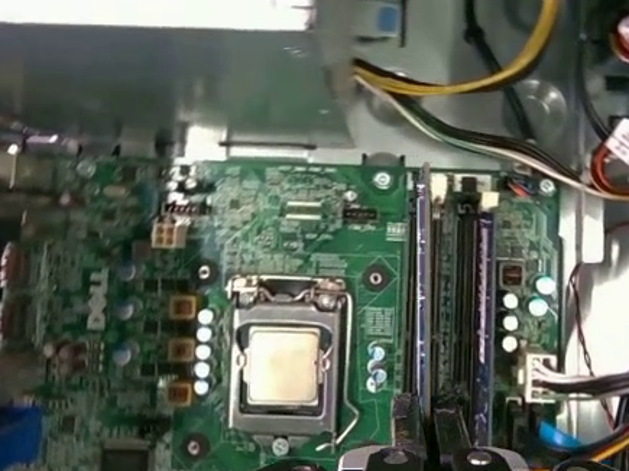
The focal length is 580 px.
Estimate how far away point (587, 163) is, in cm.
25.9
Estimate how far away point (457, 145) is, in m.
0.251
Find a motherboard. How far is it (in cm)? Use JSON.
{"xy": [208, 324], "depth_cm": 24.8}
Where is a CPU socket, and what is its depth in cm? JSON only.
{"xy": [292, 334], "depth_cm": 24.3}
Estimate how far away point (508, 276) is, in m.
0.244
